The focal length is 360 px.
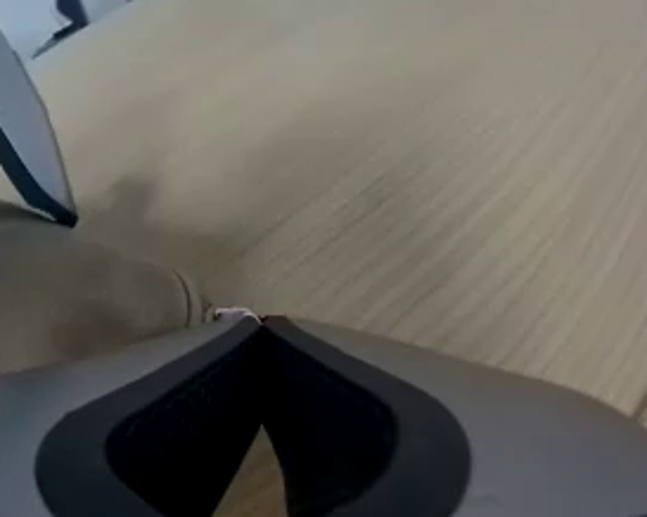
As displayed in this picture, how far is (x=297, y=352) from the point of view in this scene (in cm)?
9.5

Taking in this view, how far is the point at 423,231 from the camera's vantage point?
134 millimetres

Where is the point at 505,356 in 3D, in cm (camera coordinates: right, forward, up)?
(5.4, 10.9, -3.1)

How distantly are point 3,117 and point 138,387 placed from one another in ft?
0.346

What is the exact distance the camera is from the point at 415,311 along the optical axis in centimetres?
12.2

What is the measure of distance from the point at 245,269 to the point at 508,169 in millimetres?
112

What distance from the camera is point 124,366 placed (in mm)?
80

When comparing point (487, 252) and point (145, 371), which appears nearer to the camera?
point (145, 371)

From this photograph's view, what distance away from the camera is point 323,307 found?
129 millimetres

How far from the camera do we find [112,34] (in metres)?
0.349

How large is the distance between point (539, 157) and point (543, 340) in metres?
0.074

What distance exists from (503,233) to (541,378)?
50mm

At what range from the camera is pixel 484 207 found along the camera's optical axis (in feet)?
0.435

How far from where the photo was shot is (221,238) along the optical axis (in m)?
0.152

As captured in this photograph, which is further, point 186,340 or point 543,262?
point 543,262

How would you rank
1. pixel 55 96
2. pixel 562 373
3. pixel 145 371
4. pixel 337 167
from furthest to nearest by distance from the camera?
pixel 55 96, pixel 337 167, pixel 562 373, pixel 145 371

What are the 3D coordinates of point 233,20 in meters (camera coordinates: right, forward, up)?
(-0.081, 0.272, 0.216)

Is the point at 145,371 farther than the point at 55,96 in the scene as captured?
No

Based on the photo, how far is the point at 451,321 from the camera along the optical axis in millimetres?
117

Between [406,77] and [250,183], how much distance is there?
10.4cm

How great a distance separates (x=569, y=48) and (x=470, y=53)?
58 mm

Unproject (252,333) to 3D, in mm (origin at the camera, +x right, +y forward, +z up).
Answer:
(-20, 104, -21)

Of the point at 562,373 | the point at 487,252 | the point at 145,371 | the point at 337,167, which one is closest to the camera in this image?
the point at 145,371
